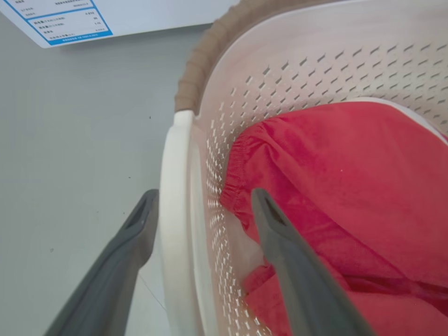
How far off is the blue-bordered label at column 56, row 20 from whoever took this picture? Answer in a sentence. -> The depth at the blue-bordered label at column 56, row 20 is 187 mm.
The spot at pixel column 280, row 84 and the spot at pixel column 49, row 29: which one is nearer to the camera? Answer in a sentence. -> Of the spot at pixel column 280, row 84 and the spot at pixel column 49, row 29, the one in front from the camera's view is the spot at pixel column 280, row 84.
Work out how far the spot at pixel column 244, row 132 is from the blue-bordered label at column 56, row 20. Answer in a sentence. -> The real-world distance between the spot at pixel column 244, row 132 and the blue-bordered label at column 56, row 20 is approximately 195 mm.
Please compute the straight-line distance between the spot at pixel column 49, row 29 and the spot at pixel column 328, row 126. Answer in a sentence. -> The distance of the spot at pixel column 49, row 29 from the spot at pixel column 328, row 126 is about 266 mm.
Compare the depth of the spot at pixel column 328, row 126 and the spot at pixel column 273, row 233. Which is farther? Answer in a sentence. -> Ranking the spot at pixel column 328, row 126 and the spot at pixel column 273, row 233 by depth, the farther comes out as the spot at pixel column 328, row 126.
